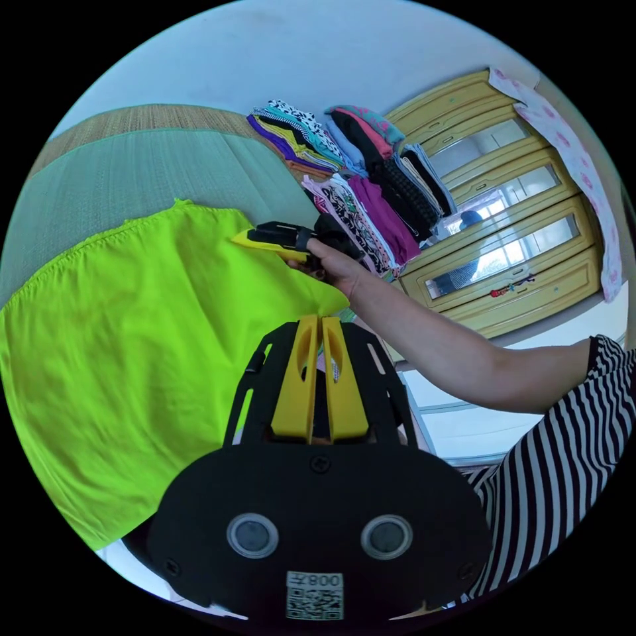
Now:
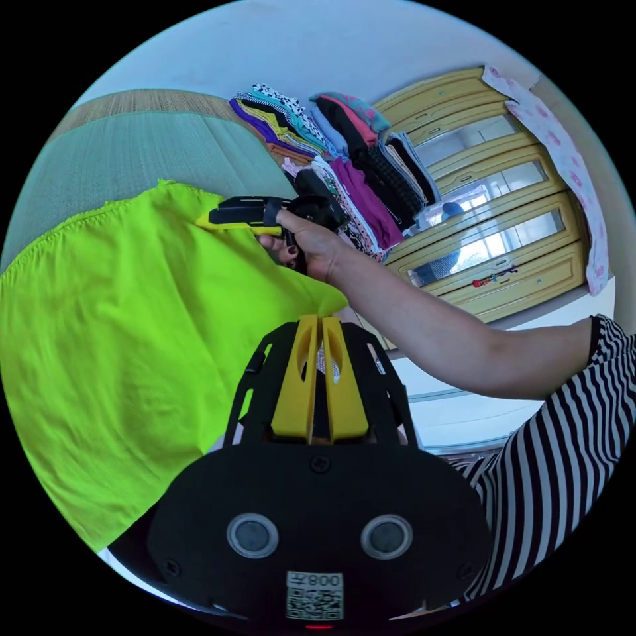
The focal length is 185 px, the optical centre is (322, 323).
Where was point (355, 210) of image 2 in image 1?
[372, 227]
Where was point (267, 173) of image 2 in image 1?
[288, 192]
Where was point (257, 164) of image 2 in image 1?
[278, 183]
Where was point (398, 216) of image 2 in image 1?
[415, 228]
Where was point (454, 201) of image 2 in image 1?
[472, 209]
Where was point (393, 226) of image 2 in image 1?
[410, 240]
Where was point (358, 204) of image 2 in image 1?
[375, 220]
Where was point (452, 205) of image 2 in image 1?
[470, 214]
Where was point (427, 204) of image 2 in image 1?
[443, 215]
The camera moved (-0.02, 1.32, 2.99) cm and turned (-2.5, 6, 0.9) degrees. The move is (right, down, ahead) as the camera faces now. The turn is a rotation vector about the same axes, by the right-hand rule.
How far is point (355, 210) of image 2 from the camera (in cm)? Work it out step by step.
Match in image 1: (372, 227)
Lens distortion: too large to triangulate
Estimated depth ~ 48.9 cm
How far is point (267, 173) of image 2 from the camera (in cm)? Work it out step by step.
Match in image 1: (288, 192)
Lens distortion: too large to triangulate
Estimated depth ~ 43.5 cm
